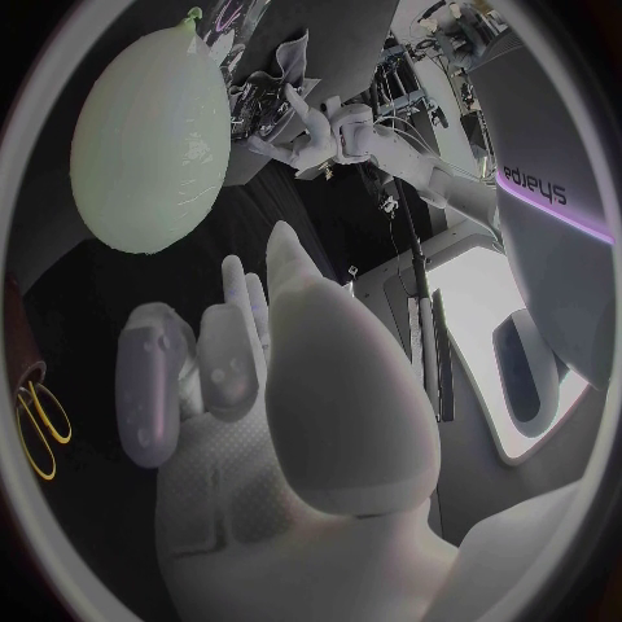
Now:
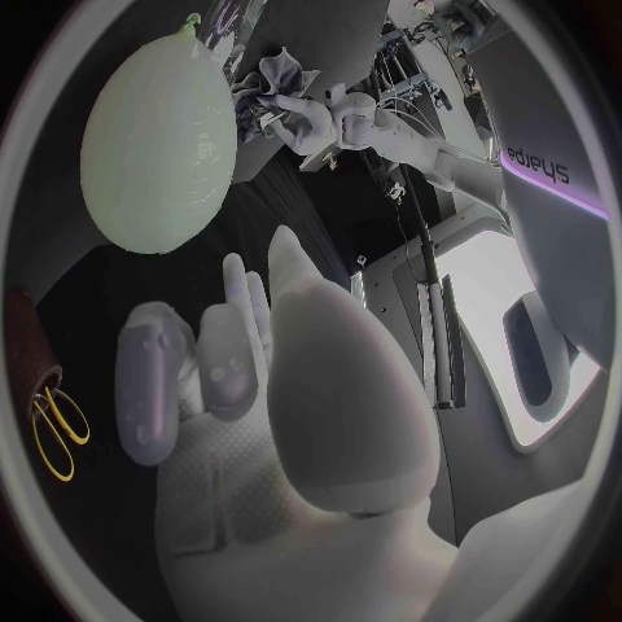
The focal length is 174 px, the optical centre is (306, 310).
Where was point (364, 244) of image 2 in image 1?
[356, 255]
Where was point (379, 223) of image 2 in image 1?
[371, 235]
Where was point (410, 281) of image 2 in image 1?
[400, 294]
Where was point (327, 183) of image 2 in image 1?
[322, 192]
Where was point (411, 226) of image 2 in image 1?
[403, 239]
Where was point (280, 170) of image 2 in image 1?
[276, 175]
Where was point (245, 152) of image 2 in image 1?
[241, 155]
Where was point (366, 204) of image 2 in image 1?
[359, 215]
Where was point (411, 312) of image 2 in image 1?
[401, 326]
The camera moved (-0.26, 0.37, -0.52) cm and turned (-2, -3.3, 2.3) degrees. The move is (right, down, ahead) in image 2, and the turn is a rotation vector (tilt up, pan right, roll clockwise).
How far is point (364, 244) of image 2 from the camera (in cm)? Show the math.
Match in image 1: (356, 255)
Lens distortion: too large to triangulate
Depth: about 281.4 cm
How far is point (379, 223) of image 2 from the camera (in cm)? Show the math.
Match in image 1: (371, 235)
Lens distortion: too large to triangulate
Depth: about 252.5 cm
